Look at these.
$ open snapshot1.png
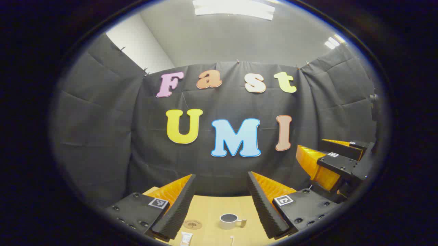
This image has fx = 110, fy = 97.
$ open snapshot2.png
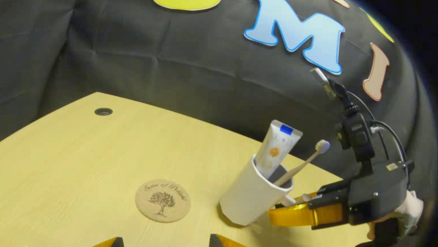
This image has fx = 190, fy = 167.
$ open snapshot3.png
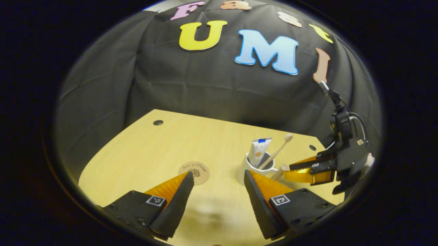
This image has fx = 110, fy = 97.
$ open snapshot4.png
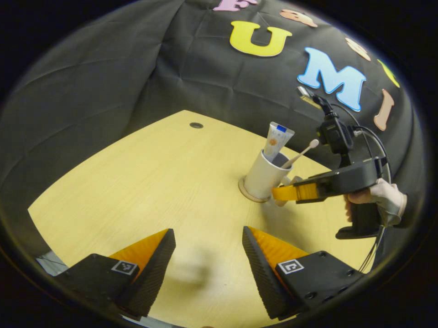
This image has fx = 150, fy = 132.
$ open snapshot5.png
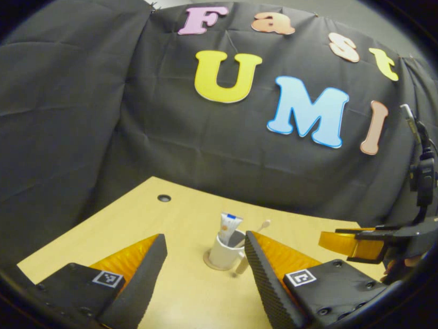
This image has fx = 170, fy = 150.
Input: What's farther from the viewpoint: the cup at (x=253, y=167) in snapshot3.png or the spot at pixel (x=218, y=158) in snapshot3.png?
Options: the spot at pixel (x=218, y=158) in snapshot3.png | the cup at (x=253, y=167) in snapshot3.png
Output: the spot at pixel (x=218, y=158) in snapshot3.png
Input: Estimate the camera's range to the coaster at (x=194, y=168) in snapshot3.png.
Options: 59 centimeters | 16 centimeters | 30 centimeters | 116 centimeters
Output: 30 centimeters
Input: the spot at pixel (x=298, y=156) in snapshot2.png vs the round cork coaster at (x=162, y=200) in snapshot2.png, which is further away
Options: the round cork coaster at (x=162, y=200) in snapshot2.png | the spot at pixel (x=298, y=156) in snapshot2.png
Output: the spot at pixel (x=298, y=156) in snapshot2.png
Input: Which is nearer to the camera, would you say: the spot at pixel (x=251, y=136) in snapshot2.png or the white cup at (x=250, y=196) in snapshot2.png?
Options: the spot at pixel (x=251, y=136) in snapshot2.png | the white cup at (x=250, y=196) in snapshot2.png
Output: the white cup at (x=250, y=196) in snapshot2.png
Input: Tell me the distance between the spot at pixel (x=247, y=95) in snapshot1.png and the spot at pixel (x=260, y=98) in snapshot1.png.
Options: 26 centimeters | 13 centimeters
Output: 13 centimeters
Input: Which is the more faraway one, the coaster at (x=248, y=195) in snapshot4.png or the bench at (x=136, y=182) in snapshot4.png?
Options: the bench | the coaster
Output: the coaster
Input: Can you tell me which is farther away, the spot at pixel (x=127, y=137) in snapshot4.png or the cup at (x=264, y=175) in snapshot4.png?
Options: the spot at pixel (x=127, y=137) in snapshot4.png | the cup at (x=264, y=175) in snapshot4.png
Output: the spot at pixel (x=127, y=137) in snapshot4.png
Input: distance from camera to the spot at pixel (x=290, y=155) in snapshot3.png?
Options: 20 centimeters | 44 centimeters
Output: 44 centimeters
